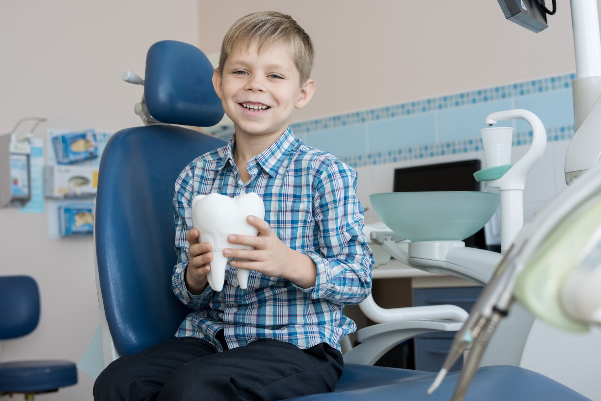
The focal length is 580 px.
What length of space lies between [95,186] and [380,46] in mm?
1676

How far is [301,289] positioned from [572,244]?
0.63 m

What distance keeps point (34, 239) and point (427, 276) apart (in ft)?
6.42

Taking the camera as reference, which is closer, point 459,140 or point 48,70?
point 459,140

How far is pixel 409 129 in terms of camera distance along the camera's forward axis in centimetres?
264

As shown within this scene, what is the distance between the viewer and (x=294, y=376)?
2.84 feet

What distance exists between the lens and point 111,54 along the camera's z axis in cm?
318

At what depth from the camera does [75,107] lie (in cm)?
304

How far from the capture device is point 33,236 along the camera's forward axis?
9.41 ft

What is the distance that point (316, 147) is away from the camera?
3.00m

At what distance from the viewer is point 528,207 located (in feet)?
7.44

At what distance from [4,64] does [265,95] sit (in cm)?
229

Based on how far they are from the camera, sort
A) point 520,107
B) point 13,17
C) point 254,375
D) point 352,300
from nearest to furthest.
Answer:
point 254,375
point 352,300
point 520,107
point 13,17

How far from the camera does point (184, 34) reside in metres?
3.51

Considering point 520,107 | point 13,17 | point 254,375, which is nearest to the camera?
point 254,375

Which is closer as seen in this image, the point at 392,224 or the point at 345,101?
the point at 392,224

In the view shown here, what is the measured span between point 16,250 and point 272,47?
2254 mm

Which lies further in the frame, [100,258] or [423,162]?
[423,162]

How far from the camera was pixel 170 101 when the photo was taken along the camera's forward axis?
1.23 metres

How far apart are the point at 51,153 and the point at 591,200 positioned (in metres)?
3.02

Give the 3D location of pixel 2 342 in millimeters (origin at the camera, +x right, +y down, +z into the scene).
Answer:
(-1418, 676, 2764)

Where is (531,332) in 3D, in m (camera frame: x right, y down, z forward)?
(0.38, 0.22, 0.96)

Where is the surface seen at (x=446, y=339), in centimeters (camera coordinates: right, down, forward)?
(50, 47, 199)
